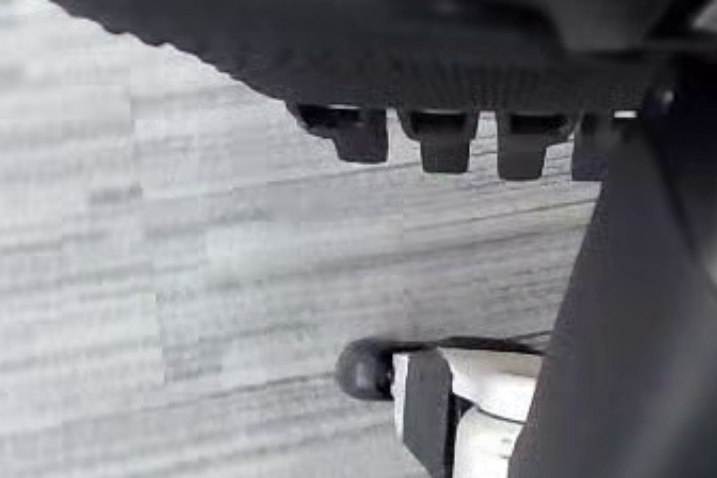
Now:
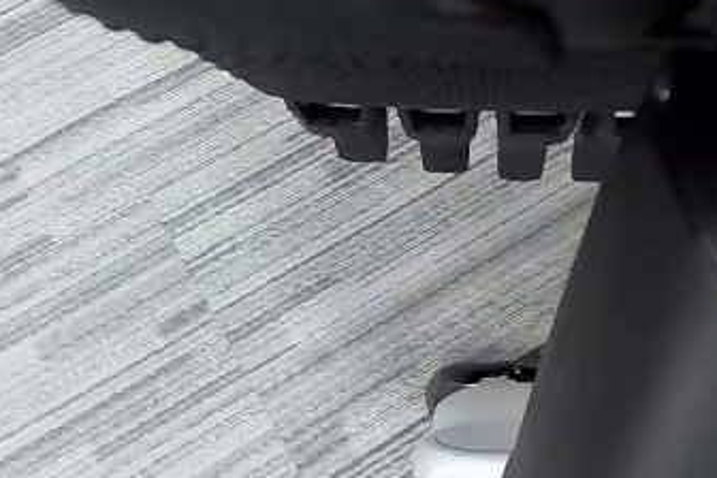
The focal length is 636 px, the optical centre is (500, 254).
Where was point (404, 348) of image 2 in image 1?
[308, 305]
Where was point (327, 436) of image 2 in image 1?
[204, 359]
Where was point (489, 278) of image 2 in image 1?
[415, 270]
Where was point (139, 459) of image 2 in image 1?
[22, 313]
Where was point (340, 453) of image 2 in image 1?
[209, 379]
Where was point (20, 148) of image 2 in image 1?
out of view
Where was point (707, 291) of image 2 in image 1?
on the gripper
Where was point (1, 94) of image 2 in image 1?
out of view
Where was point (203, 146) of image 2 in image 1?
hidden
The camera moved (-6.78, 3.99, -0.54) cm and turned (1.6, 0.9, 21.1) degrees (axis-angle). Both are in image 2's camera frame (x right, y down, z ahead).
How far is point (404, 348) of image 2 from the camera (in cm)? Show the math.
In image 1: (308, 305)
Lens distortion: small
With the camera's turn undone = (308, 305) rotated by (-1.6, -0.9, -21.1) degrees = (331, 391)
Parallax in x = 331 - 404 = -73 px
Pixels from centre = 331 - 500 = -169 px
Depth = (focal length × move right - pixels from centre × move ahead) / parallax = (636 × (-6.78) - (-169) × (-0.54)) / (-73) = (-4312.08 - 91.26) / (-73) = -4403.34 / (-73) = 60.3 cm
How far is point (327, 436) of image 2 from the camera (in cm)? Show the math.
In image 1: (204, 359)
Lens distortion: small
With the camera's turn undone = (204, 359) rotated by (-1.6, -0.9, -21.1) degrees = (252, 481)
Parallax in x = 252 - 327 = -75 px
Pixels from centre = 252 - 500 = -248 px
Depth = (focal length × move right - pixels from centre × move ahead) / parallax = (636 × (-6.78) - (-248) × (-0.54)) / (-75) = (-4312.08 - 133.92) / (-75) = -4446 / (-75) = 59.3 cm
